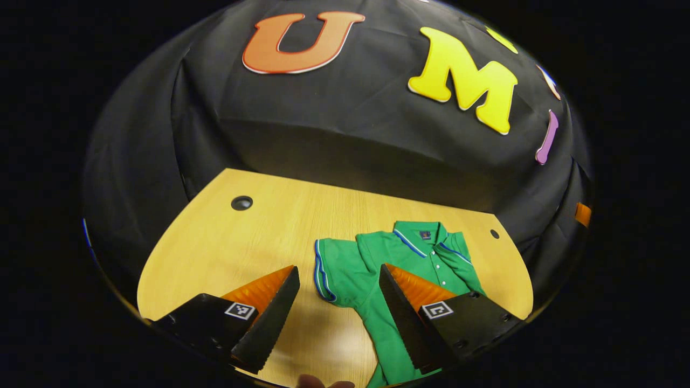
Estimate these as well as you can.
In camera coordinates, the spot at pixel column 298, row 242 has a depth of 12.1 inches.
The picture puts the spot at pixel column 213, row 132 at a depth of 14.3 inches.
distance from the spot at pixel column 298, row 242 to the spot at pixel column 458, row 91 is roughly 20.9 inches
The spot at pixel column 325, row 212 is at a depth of 15.4 inches.
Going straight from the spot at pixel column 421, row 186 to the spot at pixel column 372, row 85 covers 13.4 inches.
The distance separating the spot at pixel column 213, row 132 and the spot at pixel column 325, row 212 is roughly 16.8 inches.
